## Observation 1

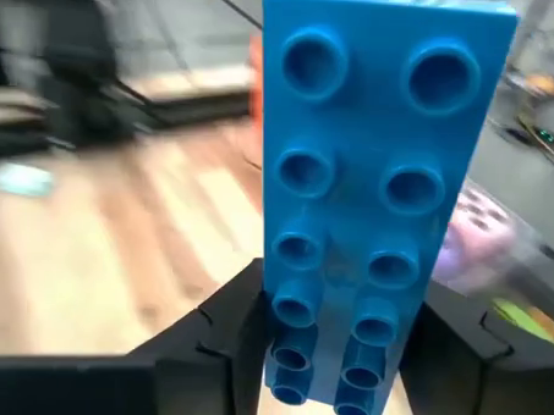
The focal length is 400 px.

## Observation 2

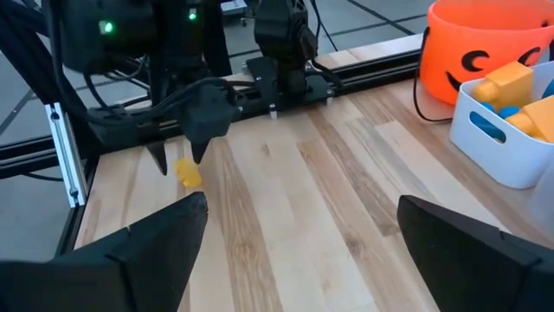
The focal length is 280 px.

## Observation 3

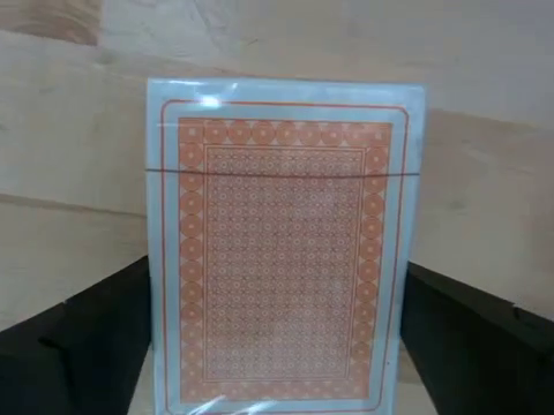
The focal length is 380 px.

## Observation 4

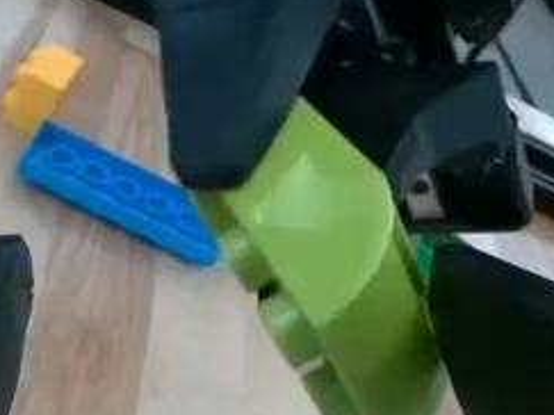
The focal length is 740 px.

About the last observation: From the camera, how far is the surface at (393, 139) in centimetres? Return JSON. {"value_cm": 15.5}
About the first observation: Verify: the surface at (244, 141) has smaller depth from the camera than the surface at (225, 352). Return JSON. {"value": false}
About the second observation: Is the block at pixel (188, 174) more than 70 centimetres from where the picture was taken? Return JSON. {"value": false}
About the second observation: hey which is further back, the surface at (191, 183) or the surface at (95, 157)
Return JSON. {"value": "surface at (95, 157)"}
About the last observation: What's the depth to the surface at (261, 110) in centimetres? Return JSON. {"value_cm": 11.1}
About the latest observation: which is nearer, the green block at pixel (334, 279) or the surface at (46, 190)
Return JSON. {"value": "green block at pixel (334, 279)"}
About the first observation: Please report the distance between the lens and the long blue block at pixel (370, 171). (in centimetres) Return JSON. {"value_cm": 6.4}
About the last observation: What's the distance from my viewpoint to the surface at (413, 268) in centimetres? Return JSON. {"value_cm": 10.6}
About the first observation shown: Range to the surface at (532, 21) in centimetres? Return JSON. {"value_cm": 317.6}
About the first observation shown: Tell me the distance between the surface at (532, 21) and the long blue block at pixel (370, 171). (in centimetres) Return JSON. {"value_cm": 404.2}
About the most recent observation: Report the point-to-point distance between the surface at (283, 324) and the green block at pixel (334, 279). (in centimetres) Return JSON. {"value_cm": 0.9}
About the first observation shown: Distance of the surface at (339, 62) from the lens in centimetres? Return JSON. {"value_cm": 5.4}
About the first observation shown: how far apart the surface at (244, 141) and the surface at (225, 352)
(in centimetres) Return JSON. {"value_cm": 57.4}
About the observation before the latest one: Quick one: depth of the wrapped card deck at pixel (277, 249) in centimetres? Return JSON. {"value_cm": 9.4}
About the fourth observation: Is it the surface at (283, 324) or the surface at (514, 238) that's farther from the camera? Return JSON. {"value": "surface at (514, 238)"}
